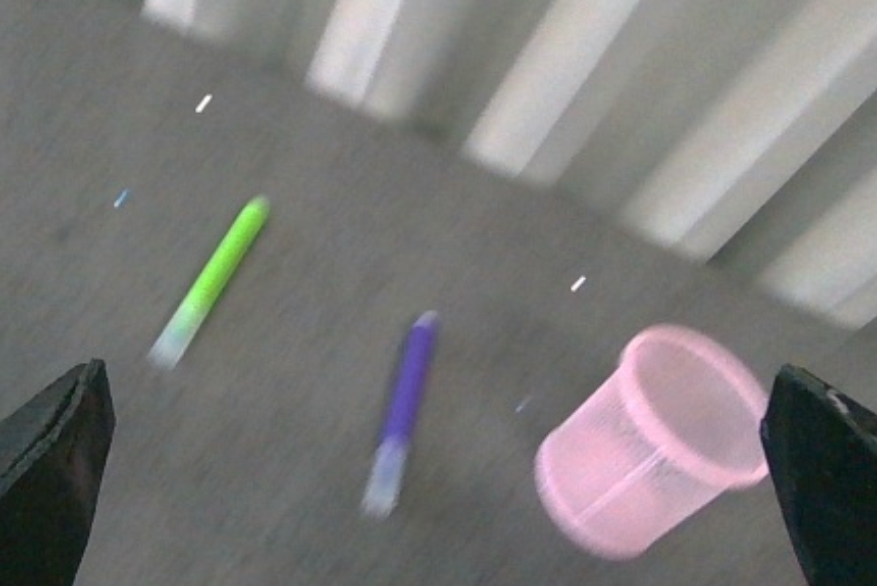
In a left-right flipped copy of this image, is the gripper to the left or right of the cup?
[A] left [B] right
B
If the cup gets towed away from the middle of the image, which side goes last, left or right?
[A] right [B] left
B
